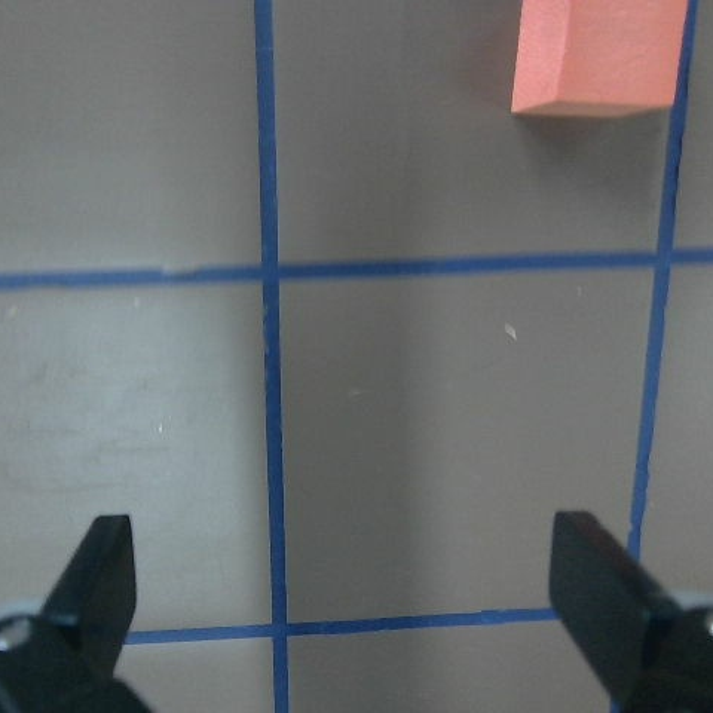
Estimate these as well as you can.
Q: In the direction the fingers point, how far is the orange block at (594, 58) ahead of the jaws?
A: 19.3 centimetres or so.
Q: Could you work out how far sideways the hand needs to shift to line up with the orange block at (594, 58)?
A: 12.3 centimetres right.
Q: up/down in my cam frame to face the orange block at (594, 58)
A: Up, in the camera frame.
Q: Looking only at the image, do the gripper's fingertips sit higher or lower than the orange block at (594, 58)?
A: The gripper's fingertips are lower in the image.
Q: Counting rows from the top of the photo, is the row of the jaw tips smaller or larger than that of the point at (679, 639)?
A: The row number is smaller for the jaw tips.
